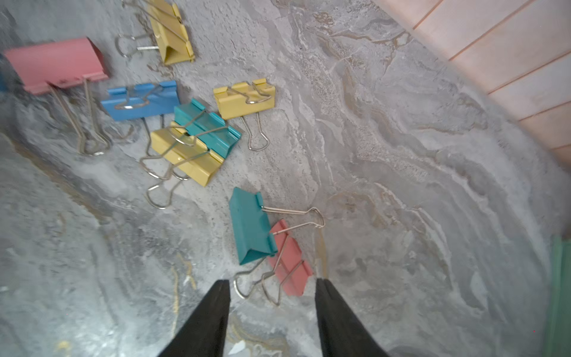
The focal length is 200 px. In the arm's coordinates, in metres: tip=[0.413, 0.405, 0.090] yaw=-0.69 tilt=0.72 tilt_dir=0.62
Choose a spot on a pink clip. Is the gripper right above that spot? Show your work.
Pink clip: at (290, 259)
Where the gripper would land: (255, 262)
Gap right in the image ≈ 0.028 m
Gap up in the image ≈ 0.002 m
Image right, in the arm's axes = (cos(yaw), sin(yaw)) = (cos(-0.69), sin(-0.69)) = (0.771, -0.637)
Image up, in the arm's axes = (-sin(yaw), cos(yaw)) = (0.637, 0.771)
Move = gap right × image right + gap up × image up = 0.028 × (0.771, -0.637) + 0.002 × (0.637, 0.771) = (0.023, -0.016) m
New position = tip + move = (0.413, 0.405) + (0.023, -0.016) = (0.436, 0.389) m
Distance to move = √(0.023² + (-0.016)²) = 0.028 m
Lined up (within 0.02 m)? 0.028 ≥ 0.02, so no
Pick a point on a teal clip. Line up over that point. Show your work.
Teal clip: at (250, 225)
Where the gripper would land: (255, 262)
Gap right in the image ≈ -0.009 m
Gap up in the image ≈ 0.028 m
Image right, in the arm's axes = (cos(yaw), sin(yaw)) = (cos(-0.69), sin(-0.69)) = (0.771, -0.637)
Image up, in the arm's axes = (-sin(yaw), cos(yaw)) = (0.637, 0.771)
Move = gap right × image right + gap up × image up = -0.009 × (0.771, -0.637) + 0.028 × (0.637, 0.771) = (0.011, 0.027) m
New position = tip + move = (0.413, 0.405) + (0.011, 0.027) = (0.424, 0.432) m
Distance to move = √(0.011² + 0.027²) = 0.029 m
Lined up before the move (within 0.02 m)? 0.029 ≥ 0.02, so no
